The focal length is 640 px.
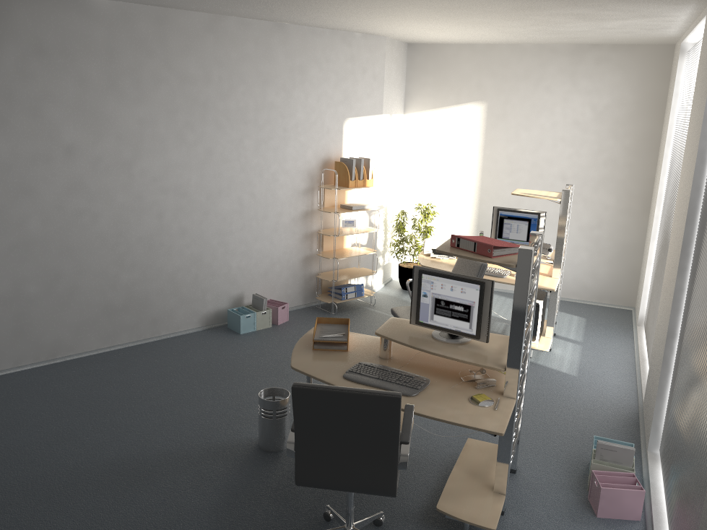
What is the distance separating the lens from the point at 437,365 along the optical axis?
389 cm

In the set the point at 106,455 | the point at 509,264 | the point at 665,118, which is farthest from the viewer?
the point at 665,118

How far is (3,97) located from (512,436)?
436cm

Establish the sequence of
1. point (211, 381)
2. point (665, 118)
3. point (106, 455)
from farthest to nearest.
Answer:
point (665, 118)
point (211, 381)
point (106, 455)

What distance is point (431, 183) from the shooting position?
26.9 ft

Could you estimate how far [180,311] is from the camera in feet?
20.4

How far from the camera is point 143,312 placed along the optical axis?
5.96m

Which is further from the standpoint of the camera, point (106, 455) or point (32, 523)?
point (106, 455)

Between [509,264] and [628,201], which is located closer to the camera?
[509,264]

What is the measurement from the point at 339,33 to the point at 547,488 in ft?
16.2

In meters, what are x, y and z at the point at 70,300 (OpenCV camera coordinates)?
(-2.43, 0.30, 5.50)

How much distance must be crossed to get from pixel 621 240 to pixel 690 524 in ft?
16.7

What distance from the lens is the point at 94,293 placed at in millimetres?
5624

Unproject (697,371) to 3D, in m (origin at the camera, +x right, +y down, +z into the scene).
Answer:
(1.75, 0.54, 3.26)

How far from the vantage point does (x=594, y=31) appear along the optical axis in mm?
6013

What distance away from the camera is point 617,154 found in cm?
730

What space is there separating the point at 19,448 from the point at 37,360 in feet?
4.58

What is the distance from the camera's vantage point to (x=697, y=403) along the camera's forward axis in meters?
3.13

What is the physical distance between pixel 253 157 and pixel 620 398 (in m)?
4.02

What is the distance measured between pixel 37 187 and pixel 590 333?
543 centimetres

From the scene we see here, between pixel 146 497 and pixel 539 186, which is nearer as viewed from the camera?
pixel 146 497

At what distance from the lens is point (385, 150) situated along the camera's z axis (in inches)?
302

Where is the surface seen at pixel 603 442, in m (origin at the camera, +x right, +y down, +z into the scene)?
(1.52, 1.08, 3.90)
